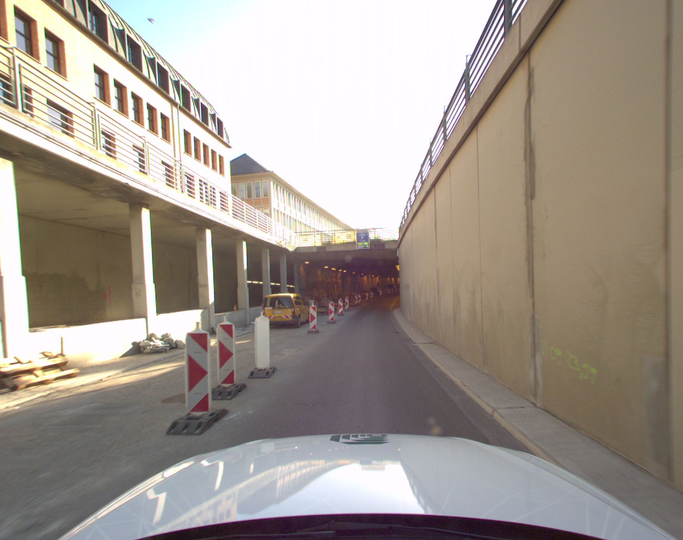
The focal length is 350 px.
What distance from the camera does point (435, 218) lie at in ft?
34.5

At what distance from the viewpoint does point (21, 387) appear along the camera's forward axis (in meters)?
6.09

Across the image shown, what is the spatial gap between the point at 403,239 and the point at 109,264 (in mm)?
15305

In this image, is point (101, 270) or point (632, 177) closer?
point (632, 177)

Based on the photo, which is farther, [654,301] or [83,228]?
[83,228]

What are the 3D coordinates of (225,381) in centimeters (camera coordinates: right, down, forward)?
(-185, 177, 555)

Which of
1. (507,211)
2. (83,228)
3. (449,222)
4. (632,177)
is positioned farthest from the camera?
(83,228)

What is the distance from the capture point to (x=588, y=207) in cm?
336

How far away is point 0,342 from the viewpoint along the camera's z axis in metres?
6.50

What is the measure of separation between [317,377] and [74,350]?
19.0 ft

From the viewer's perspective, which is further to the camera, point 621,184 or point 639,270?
point 621,184

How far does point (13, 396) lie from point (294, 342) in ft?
24.2

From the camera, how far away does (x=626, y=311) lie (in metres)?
2.85

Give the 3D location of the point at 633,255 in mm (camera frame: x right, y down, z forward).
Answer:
(2385, -111, 2784)

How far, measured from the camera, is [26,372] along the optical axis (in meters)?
6.56

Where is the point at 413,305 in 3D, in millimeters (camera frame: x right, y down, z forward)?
(3562, 1780, 17036)

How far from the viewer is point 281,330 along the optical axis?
16.5 metres

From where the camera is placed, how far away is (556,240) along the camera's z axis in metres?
3.91

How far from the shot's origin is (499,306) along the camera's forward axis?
18.4 feet

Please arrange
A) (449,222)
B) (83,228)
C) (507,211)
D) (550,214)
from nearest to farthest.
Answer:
(550,214)
(507,211)
(449,222)
(83,228)

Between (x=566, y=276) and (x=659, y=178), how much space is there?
4.46ft

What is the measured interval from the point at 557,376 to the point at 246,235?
17240 mm

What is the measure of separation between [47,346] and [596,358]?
31.4 feet
